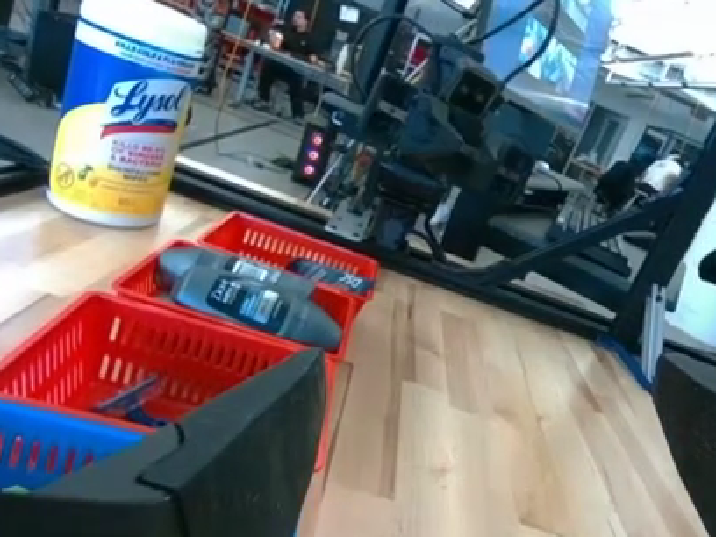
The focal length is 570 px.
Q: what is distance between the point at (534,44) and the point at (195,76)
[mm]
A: 864 millimeters
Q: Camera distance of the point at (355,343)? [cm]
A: 52.1 centimeters
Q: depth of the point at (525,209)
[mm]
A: 1211 millimeters
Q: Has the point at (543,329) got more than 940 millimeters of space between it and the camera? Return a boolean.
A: False
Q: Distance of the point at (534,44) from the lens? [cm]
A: 120.0 centimeters
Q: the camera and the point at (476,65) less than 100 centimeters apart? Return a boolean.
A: True
